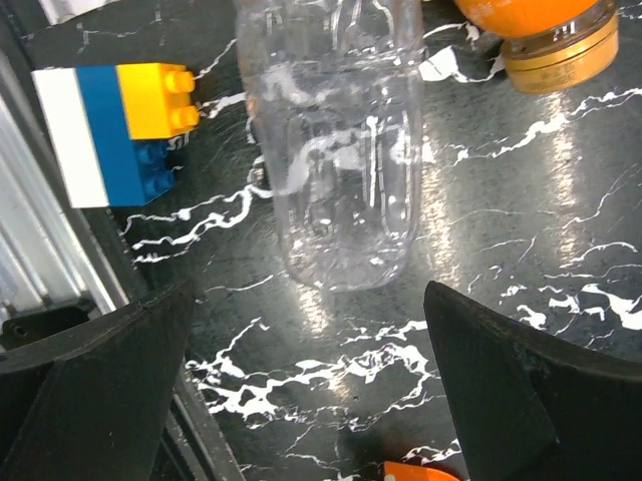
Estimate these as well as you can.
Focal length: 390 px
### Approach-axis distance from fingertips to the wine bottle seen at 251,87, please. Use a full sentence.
I can't tell, because I don't see any wine bottle.

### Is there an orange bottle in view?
Yes.

